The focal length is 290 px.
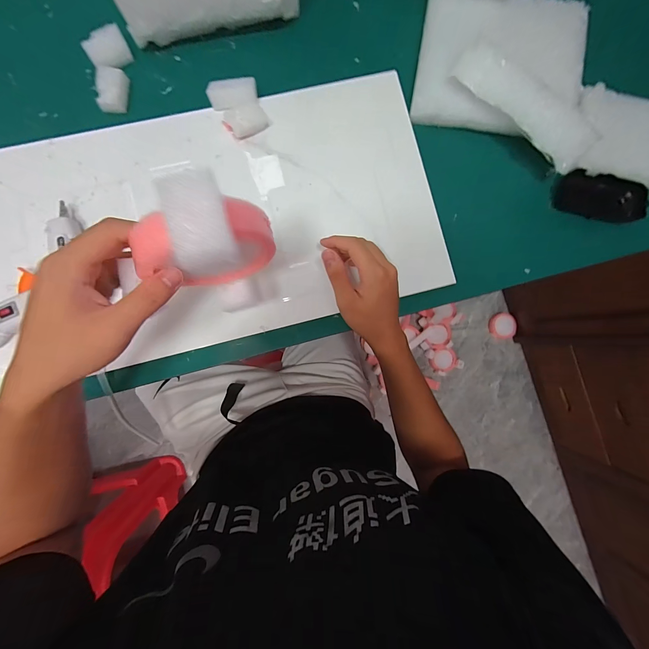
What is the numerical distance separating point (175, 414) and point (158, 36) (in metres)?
0.55

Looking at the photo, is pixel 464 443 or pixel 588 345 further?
pixel 464 443

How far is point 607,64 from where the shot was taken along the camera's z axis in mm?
634

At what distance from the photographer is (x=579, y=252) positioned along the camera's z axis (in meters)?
0.41

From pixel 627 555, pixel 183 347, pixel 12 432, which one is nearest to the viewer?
pixel 12 432

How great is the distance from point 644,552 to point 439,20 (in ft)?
4.62

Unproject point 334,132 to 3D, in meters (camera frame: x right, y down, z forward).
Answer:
(0.012, -0.251, 0.385)

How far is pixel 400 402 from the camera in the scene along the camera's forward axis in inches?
14.92

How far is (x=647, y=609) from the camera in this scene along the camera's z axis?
0.89m

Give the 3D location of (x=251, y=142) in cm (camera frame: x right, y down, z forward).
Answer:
(-9.4, -23.6, 38.1)

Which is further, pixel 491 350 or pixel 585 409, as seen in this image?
pixel 491 350

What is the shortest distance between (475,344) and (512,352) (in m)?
0.16

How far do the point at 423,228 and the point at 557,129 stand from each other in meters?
0.20

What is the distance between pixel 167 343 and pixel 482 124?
49.4 centimetres

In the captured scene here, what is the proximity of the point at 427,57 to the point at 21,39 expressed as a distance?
528 millimetres

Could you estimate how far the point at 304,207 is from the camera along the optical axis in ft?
1.25

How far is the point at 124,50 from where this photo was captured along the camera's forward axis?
0.38 metres

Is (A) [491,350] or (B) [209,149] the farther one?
(A) [491,350]

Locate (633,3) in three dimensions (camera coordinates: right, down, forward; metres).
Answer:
(0.603, -0.625, 0.573)

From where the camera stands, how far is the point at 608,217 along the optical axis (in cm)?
41.0

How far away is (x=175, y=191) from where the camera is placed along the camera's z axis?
0.524 feet

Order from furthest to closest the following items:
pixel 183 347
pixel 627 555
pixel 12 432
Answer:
pixel 627 555
pixel 183 347
pixel 12 432

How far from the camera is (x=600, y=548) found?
1.03 metres
